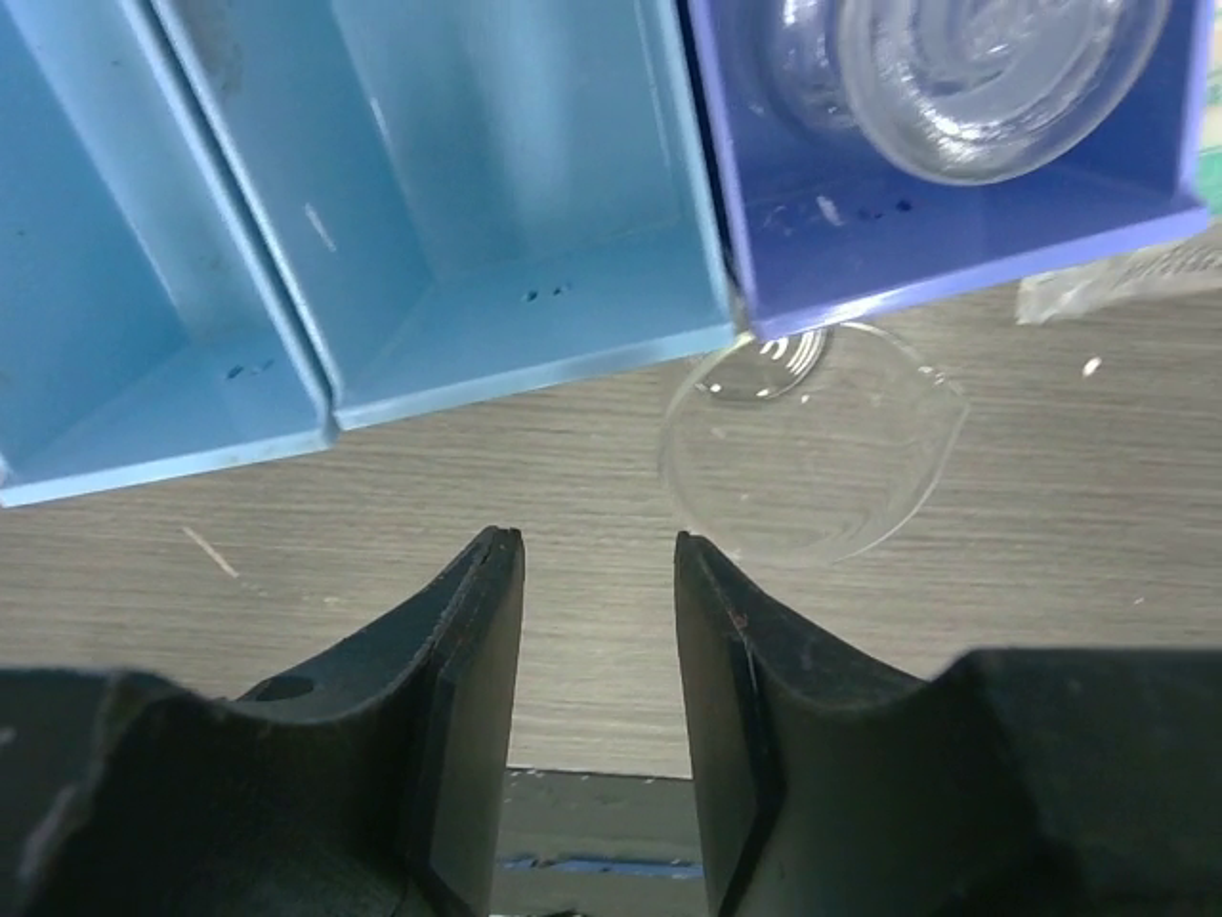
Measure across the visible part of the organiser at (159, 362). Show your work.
Real size ≈ 7.3 cm
Edge pixels: (166, 54), (166, 476)
Apparent size = 476 - 54 = 422 px
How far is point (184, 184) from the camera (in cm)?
18.7
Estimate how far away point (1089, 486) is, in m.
0.232
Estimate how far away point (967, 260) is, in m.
0.123
